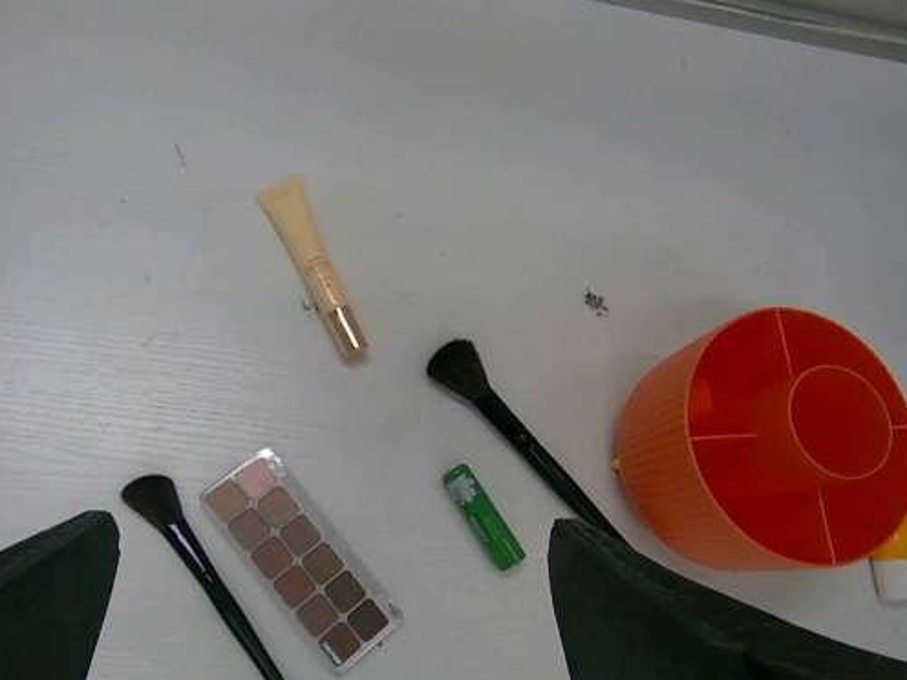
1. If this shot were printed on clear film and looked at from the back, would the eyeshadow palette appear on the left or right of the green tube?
right
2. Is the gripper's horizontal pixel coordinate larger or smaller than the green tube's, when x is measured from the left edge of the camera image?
smaller
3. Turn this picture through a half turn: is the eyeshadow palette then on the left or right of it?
right
